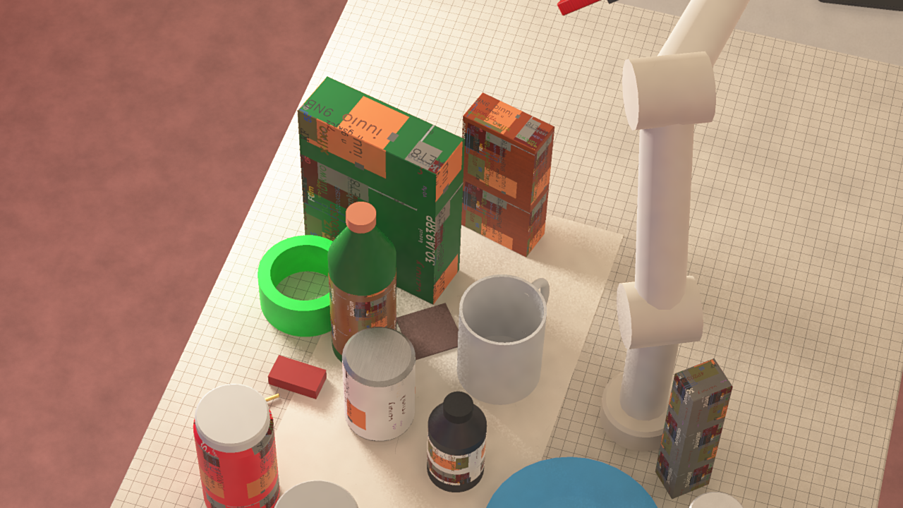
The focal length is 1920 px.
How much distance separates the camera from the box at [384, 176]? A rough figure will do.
2.0m.

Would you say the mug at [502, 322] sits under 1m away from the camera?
No.

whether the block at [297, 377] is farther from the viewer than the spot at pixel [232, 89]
No.

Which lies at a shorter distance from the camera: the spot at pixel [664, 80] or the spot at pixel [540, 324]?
The spot at pixel [664, 80].

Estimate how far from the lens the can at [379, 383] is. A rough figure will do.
1.9m.

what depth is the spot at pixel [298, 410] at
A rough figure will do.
2.0m.

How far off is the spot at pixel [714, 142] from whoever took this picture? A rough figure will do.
2.3m.

